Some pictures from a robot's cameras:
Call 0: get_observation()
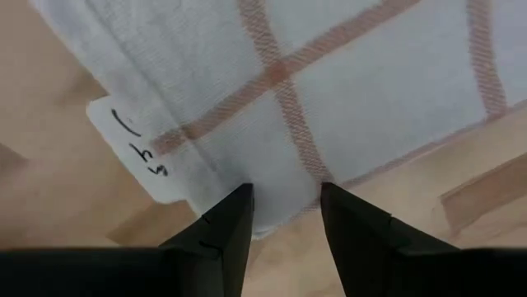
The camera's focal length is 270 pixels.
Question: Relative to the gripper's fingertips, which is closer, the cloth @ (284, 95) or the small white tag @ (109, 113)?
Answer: the cloth

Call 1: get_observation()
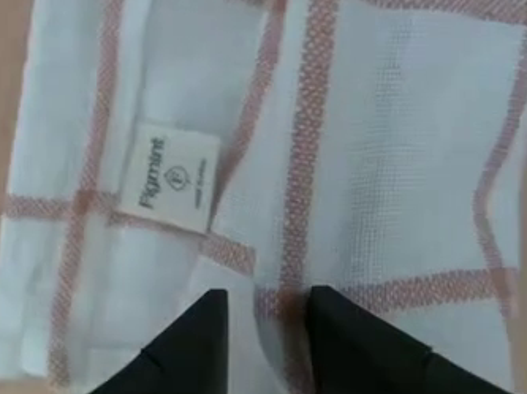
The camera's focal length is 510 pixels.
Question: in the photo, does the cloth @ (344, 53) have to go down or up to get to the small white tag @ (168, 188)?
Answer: down

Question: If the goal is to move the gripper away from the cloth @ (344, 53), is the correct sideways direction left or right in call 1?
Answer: left

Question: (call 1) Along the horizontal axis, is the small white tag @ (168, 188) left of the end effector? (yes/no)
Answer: yes

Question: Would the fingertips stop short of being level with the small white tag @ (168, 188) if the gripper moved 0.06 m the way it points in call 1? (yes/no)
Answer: no

